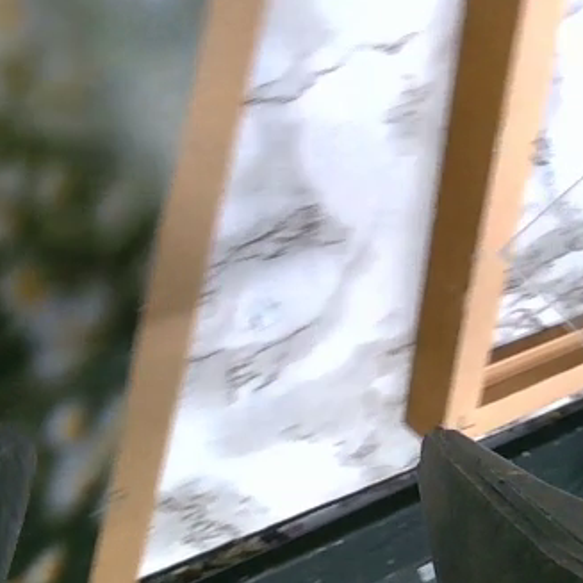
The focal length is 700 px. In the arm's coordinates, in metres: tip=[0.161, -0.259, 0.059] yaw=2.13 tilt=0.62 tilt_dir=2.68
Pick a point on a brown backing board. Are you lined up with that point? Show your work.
Brown backing board: at (230, 34)
Spot straight below the gripper: (148, 359)
Gap right in the picture ≈ 0.026 m
Gap up in the picture ≈ 0.075 m
Picture right, in the arm's axes = (cos(yaw), sin(yaw)) = (cos(2.13), sin(2.13)) = (-0.531, 0.848)
Picture up, in the arm's axes = (-sin(yaw), cos(yaw)) = (-0.848, -0.531)
Move = gap right * picture right + gap up * picture up = 0.026 * (-0.531, 0.848) + 0.075 * (-0.848, -0.531) = (-0.077, -0.018) m
Goal = tip + move = (0.161, -0.259) + (-0.077, -0.018) = (0.084, -0.277) m
Distance to move = sqrt((-0.077)^2 + (-0.018)^2) = 0.079 m
Lined up (within 0.02 m)? 0.079 >= 0.02, so no
